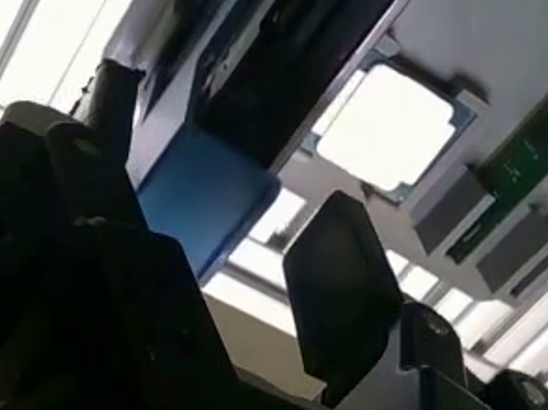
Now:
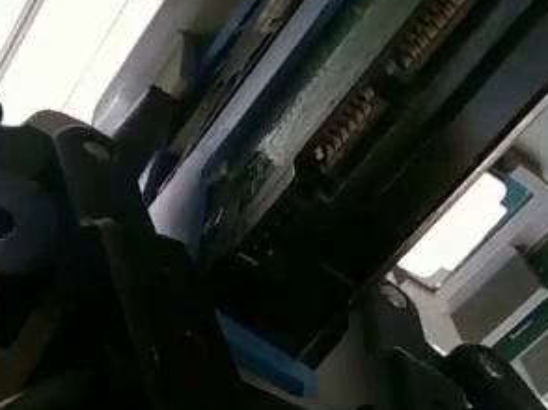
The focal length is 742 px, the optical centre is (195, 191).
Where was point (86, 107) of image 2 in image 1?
[95, 52]
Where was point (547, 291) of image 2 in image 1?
[492, 198]
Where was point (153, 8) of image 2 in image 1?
out of view
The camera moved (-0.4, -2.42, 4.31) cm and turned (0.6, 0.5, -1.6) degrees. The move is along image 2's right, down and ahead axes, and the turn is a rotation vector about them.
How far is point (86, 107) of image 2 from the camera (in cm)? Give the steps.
Match in image 1: (95, 52)
Lens distortion: small
Corrected for the turn = (95, 52) rotated by (-0.6, -0.5, 1.6) degrees = (92, 57)
Parallax in y = 57 - 107 = -50 px
Pixels from centre = 57 - 191 = -134 px
Depth = (focal length · move down - pixels from centre · move ahead) / parallax = (742 · (-2.42) - (-134) · 4.31) / (-50) = (-1795.64 - (-577.54)) / (-50) = -1218.1 / (-50) = 24.4 cm
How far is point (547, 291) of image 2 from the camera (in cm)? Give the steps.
Match in image 1: (492, 198)
Lens distortion: small
Corrected for the turn = (492, 198) rotated by (-0.6, -0.5, 1.6) degrees = (484, 214)
Parallax in y = 214 - 291 = -77 px
Pixels from centre = 214 - 191 = 23 px
Depth = (focal length · move down - pixels from centre · move ahead) / parallax = (742 · (-2.42) - 23 · 4.31) / (-77) = (-1795.64 - 99.13) / (-77) = -1894.77 / (-77) = 24.6 cm
